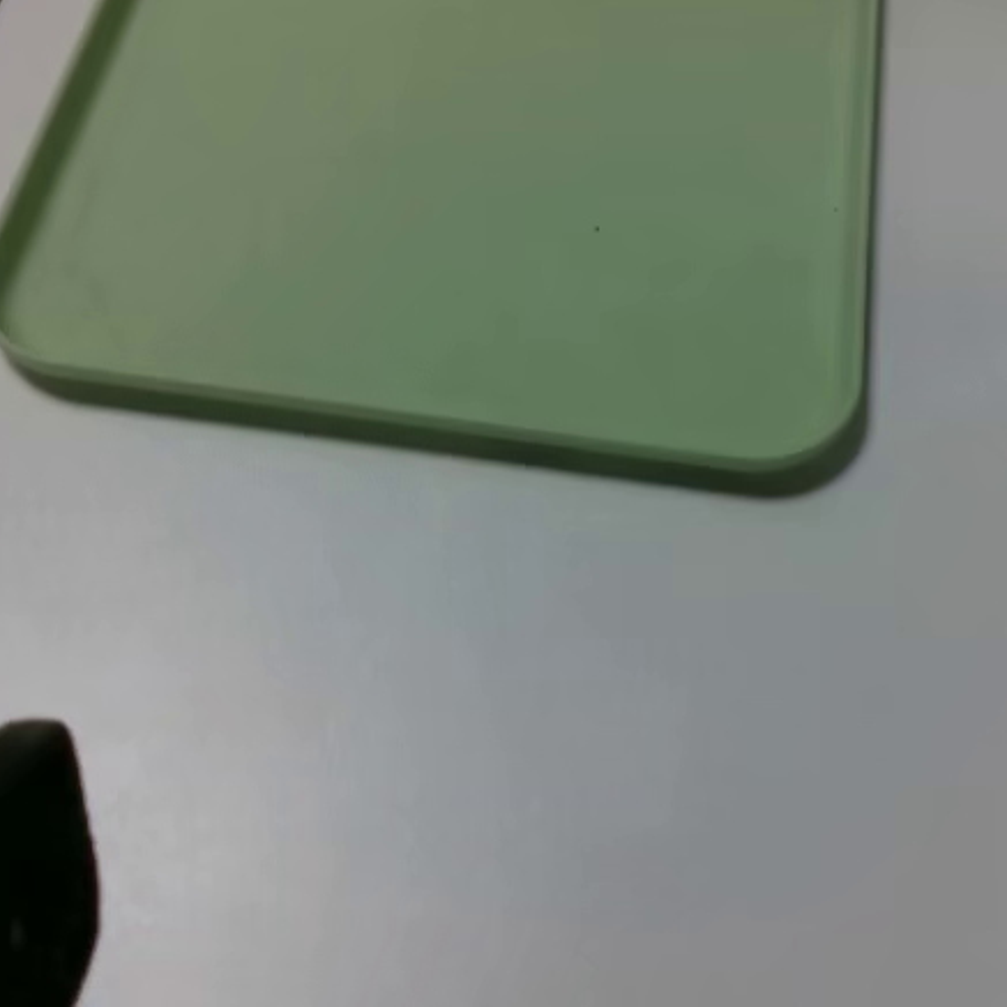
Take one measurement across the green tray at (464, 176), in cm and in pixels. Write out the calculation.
Physical size ≈ 26.9 cm
Edges: (31, 163), (869, 197)
Size in the image = √((869 - 31)² + (197 - 163)²) = 839 px
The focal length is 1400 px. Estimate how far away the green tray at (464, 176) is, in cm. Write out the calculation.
Distance from the camera = focal length × physical size / size in the image = 1400 × 26.9 / 839 = 44.9 cm
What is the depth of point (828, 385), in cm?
42.3
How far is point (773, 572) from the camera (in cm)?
39.1
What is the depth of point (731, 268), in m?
0.446
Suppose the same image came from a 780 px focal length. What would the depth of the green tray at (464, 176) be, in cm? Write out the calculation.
Distance from the camera = focal length × physical size / size in the image = 780 × 26.9 / 839 = 25.0 cm
